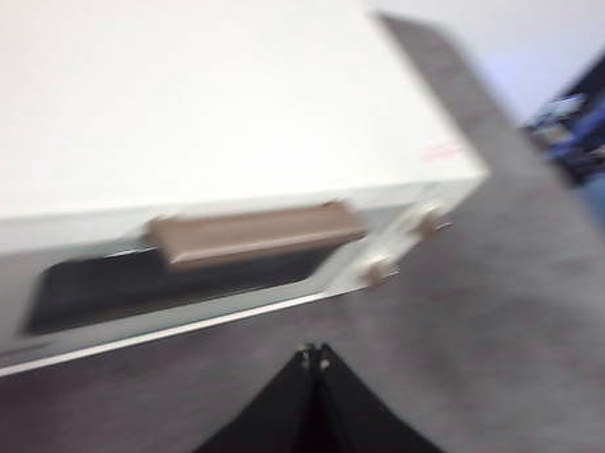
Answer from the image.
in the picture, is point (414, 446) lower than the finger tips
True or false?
True.

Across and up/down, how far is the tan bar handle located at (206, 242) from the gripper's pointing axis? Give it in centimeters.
5.5 cm to the left, then 3.2 cm down.

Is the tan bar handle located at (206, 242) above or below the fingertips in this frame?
Above.

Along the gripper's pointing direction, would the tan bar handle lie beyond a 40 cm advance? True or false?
False.

